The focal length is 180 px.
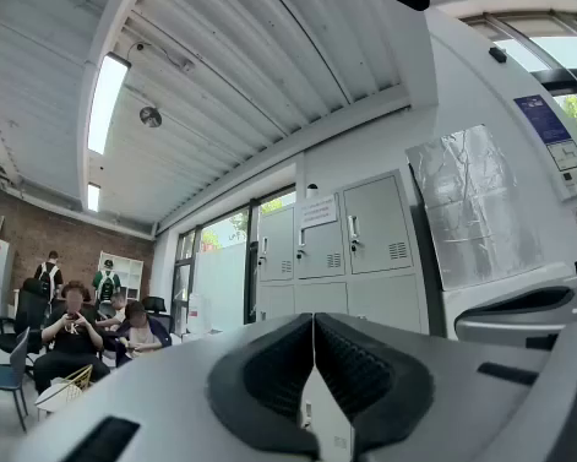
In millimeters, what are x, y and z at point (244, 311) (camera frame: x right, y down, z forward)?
(-541, 970, 2127)

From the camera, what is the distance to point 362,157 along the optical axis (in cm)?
137.5

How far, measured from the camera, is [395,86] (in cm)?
116.6

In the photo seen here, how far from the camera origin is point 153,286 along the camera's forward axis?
3.67 metres

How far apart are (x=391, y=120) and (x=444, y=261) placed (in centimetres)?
130.6

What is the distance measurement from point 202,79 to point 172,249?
137.65 inches

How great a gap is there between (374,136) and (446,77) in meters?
0.94

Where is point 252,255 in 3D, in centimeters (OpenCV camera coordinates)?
(-44.9, 30.9, 232.0)

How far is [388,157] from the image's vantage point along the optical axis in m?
1.22

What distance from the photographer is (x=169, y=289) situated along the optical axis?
11.611 feet

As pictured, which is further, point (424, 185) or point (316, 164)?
point (316, 164)

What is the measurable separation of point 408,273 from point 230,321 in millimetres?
2376

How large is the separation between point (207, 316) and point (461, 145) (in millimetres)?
2409

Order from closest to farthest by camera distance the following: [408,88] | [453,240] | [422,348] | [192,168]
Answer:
[422,348]
[453,240]
[408,88]
[192,168]

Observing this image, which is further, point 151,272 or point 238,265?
point 151,272

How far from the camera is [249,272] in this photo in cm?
226.8

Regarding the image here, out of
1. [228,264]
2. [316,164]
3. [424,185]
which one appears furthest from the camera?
[228,264]

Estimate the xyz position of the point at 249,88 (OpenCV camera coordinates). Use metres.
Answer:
(-0.362, -1.202, 1.330)

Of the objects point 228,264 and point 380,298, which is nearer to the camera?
point 380,298

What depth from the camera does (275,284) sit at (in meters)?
1.03

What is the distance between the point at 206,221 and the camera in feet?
10.87

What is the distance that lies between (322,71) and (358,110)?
453mm

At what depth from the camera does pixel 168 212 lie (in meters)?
3.58
